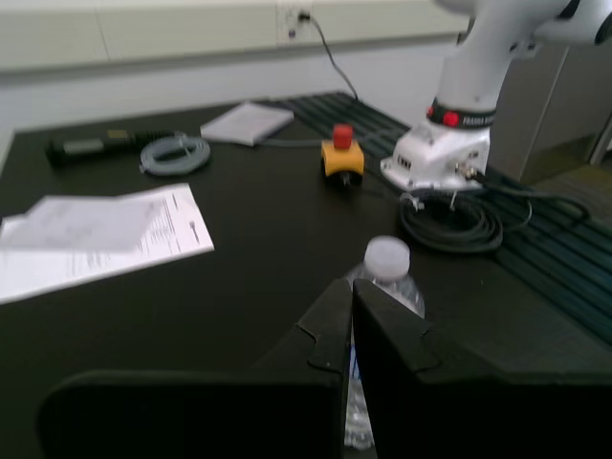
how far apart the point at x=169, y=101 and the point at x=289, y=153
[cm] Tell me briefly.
Roughly 50.9 centimetres.
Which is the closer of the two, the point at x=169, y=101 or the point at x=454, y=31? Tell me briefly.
The point at x=169, y=101 is in front.
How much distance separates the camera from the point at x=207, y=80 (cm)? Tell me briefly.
Looks like 115.7 centimetres.
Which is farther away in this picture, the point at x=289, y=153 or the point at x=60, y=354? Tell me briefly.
It's the point at x=289, y=153.
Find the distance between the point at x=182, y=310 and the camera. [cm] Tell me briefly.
It's roughly 47.1 centimetres from the lens.
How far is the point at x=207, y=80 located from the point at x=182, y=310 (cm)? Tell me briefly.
They're about 90.6 centimetres apart.
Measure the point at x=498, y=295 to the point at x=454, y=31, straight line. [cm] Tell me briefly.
roughly 141.6 centimetres
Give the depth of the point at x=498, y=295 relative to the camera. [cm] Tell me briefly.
The camera is 50.3 centimetres from the point at x=498, y=295.
